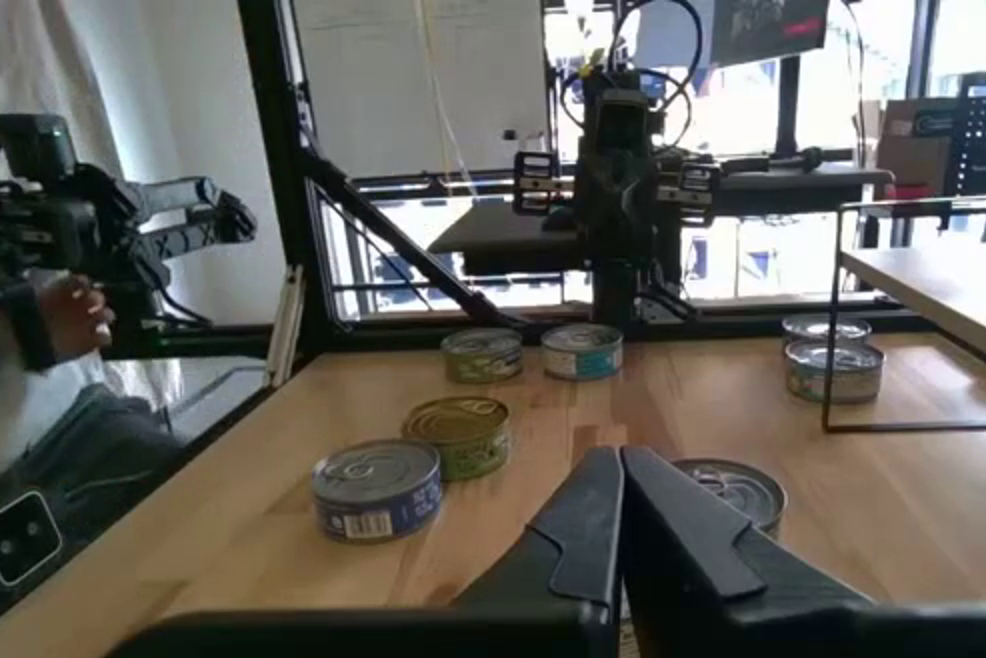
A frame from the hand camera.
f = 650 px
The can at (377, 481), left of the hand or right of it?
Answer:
In the photo, the can at (377, 481) is found to the left of the gripper.
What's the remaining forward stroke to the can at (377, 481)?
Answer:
The gripper's remaining advance to be level with the can at (377, 481) is 10.8 inches.
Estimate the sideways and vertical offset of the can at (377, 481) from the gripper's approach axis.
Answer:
The alignment correction needed for the can at (377, 481) in the gripper's frame is 5.3 inches left and 6.5 inches down.
